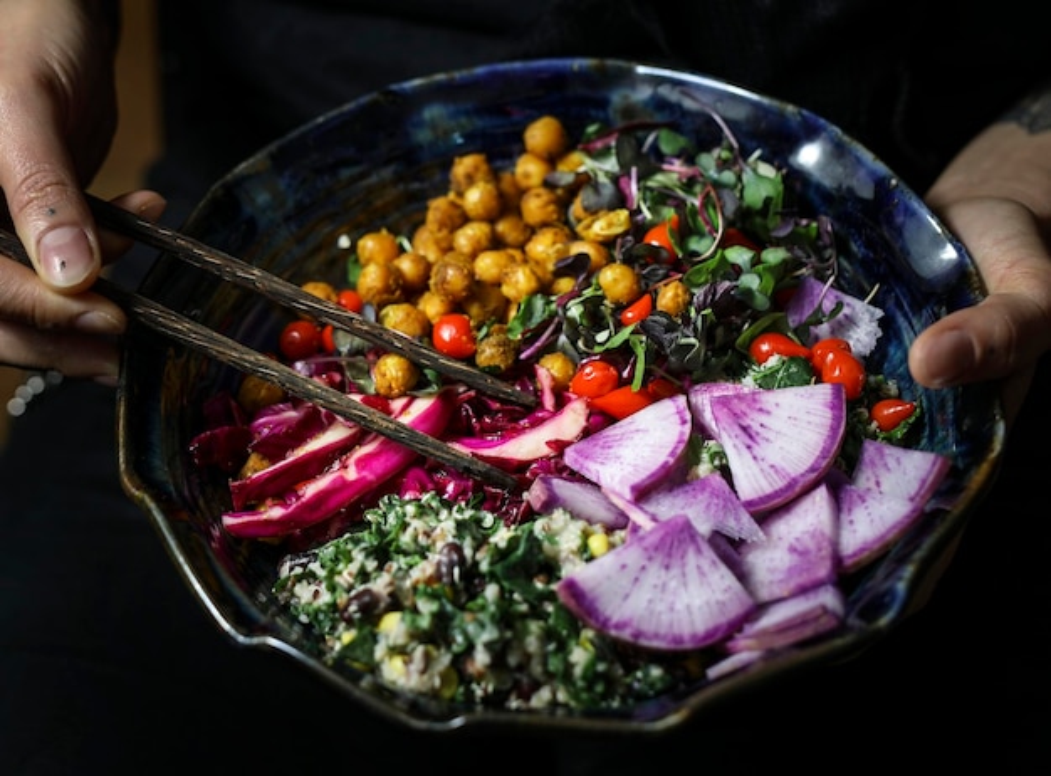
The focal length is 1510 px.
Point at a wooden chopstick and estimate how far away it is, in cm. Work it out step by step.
Location: (299, 299)
Opposite edges: (88, 202), (534, 403)
Size in the image = √((534 - 88)² + (403 - 202)²) = 489 px
Physical size ≈ 13.4 cm
Depth = focal length · physical size / size in the image = 1510 · 13.4 / 489 = 41.4 cm
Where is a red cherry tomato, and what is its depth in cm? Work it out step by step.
Location: (623, 402)
Opposite edges: (591, 405), (653, 397)
Size in the image = √((653 - 591)² + (405 - 397)²) = 63 px
Physical size ≈ 1.7 cm
Depth = focal length · physical size / size in the image = 1510 · 1.7 / 63 = 40.7 cm
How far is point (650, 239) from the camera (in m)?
0.44
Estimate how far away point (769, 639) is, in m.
0.35
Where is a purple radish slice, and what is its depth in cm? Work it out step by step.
Location: (660, 592)
Opposite edges: (556, 585), (751, 597)
Size in the image = √((751 - 556)² + (597 - 585)²) = 195 px
Physical size ≈ 4.6 cm
Depth = focal length · physical size / size in the image = 1510 · 4.6 / 195 = 35.6 cm
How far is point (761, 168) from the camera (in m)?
0.45
